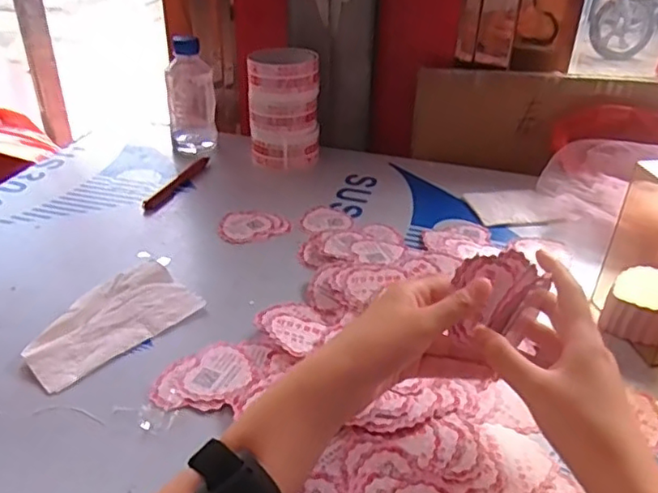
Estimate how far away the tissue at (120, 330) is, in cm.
50.2
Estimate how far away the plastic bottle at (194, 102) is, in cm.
79.0
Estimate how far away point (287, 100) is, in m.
0.714
